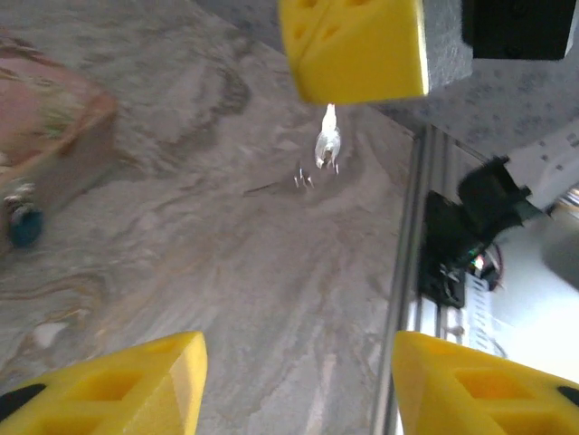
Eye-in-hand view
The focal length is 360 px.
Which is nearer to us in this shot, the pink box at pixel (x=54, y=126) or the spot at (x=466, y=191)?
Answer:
That's the pink box at pixel (x=54, y=126).
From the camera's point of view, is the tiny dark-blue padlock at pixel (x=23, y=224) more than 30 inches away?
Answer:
no
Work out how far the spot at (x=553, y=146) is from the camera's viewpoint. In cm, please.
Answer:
It's 36.2 centimeters away.
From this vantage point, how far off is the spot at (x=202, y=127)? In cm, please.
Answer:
47.7 centimeters, roughly.
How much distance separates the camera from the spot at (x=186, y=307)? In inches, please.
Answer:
The camera is 13.2 inches from the spot at (x=186, y=307).
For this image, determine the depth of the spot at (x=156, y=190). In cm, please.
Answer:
Close to 39.4 centimeters.
